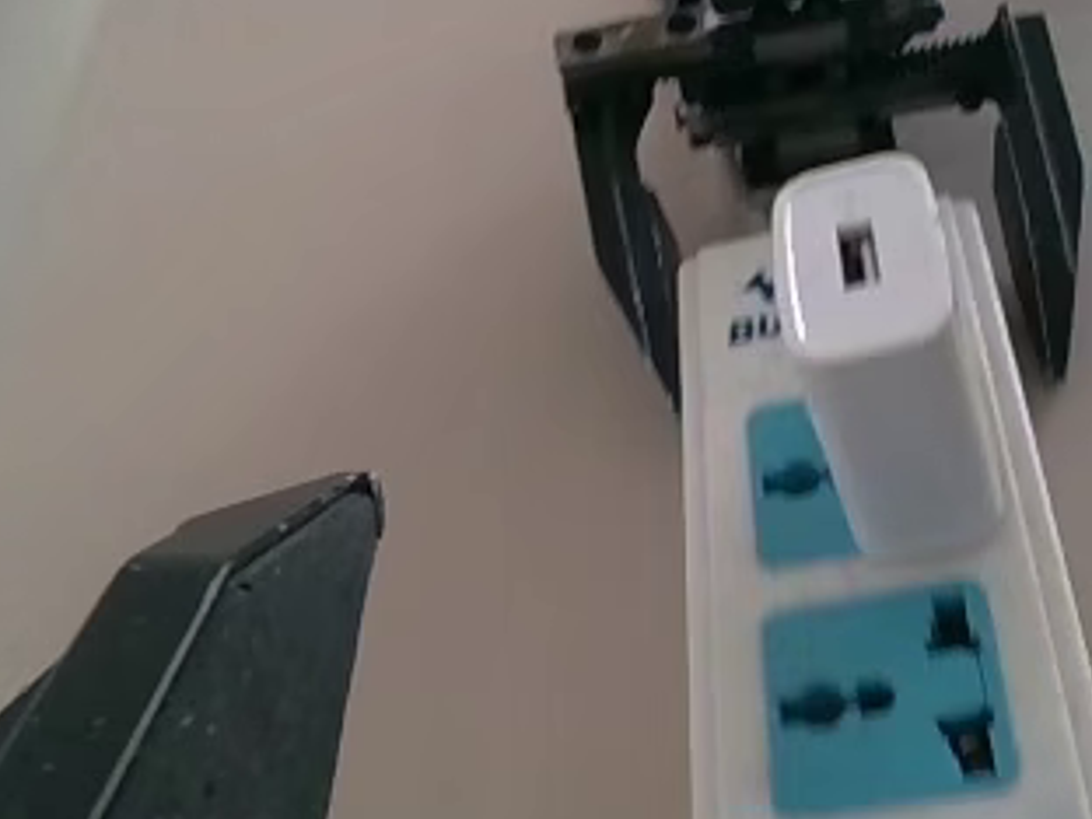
- Taking the camera as the origin, where is the white charger? Express it as x, y, z in inches along x forward, y left, z up.
= 7.5, -0.9, 0.9
